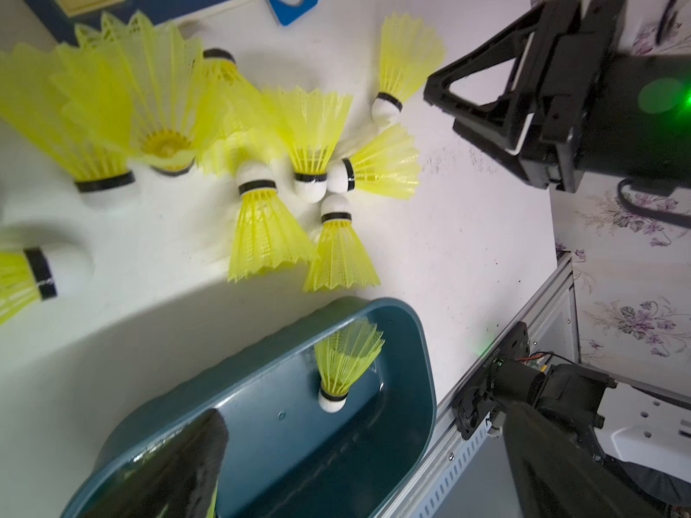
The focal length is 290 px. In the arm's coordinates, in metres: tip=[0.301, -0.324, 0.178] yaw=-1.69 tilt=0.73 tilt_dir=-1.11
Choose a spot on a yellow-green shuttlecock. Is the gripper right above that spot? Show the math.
Yellow-green shuttlecock: pixel (340, 268)
Where the gripper would land: (244, 309)
Offset right in the picture ≈ 0.062 m
Offset up in the picture ≈ 0.030 m
Picture right, in the arm's axes = (cos(yaw), sin(yaw)) = (cos(-1.69), sin(-1.69)) = (-0.119, -0.993)
Picture up, in the arm's axes = (-sin(yaw), cos(yaw)) = (0.993, -0.119)
Move = offset right · picture right + offset up · picture up = 0.062 · (-0.119, -0.993) + 0.030 · (0.993, -0.119) = (0.022, -0.065) m
New position = tip + move = (0.301, -0.324) + (0.022, -0.065) = (0.323, -0.389) m
Length of the move = √(0.022² + (-0.065)²) = 0.069 m
Lined up (within 0.02 m)? 0.069 ≥ 0.02, so no
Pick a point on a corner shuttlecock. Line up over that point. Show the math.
Corner shuttlecock: pixel (271, 241)
Where the gripper would land: (244, 309)
Offset right in the picture ≈ 0.008 m
Offset up in the picture ≈ 0.050 m
Picture right, in the arm's axes = (cos(yaw), sin(yaw)) = (cos(-1.69), sin(-1.69)) = (-0.119, -0.993)
Picture up, in the arm's axes = (-sin(yaw), cos(yaw)) = (0.993, -0.119)
Move = offset right · picture right + offset up · picture up = 0.008 · (-0.119, -0.993) + 0.050 · (0.993, -0.119) = (0.049, -0.014) m
New position = tip + move = (0.301, -0.324) + (0.049, -0.014) = (0.350, -0.338) m
Length of the move = √(0.049² + (-0.014)²) = 0.051 m
Lined up already (within 0.02 m)? 0.051 ≥ 0.02, so no
